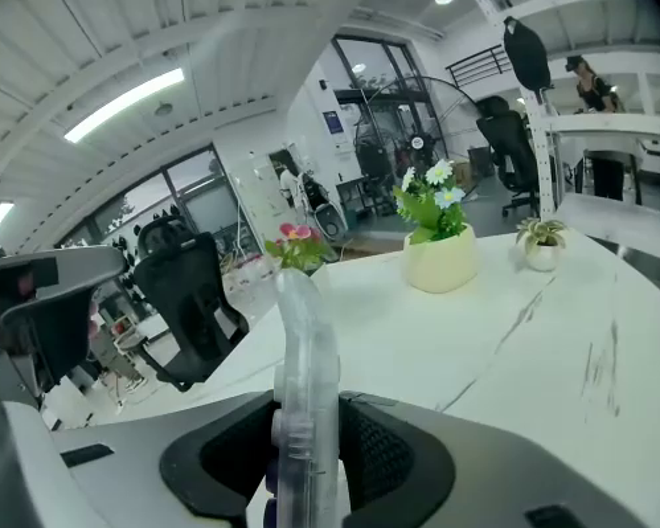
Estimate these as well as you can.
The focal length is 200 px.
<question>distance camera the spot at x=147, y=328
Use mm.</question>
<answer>2445 millimetres</answer>
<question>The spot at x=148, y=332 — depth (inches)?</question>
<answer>96.5 inches</answer>
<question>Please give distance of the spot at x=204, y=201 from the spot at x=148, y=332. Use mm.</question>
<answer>2453 millimetres</answer>
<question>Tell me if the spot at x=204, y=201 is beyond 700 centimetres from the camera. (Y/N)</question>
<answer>N</answer>
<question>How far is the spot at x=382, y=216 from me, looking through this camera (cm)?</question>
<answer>351.9 centimetres</answer>
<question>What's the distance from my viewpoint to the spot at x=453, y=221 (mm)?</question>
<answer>249 millimetres</answer>
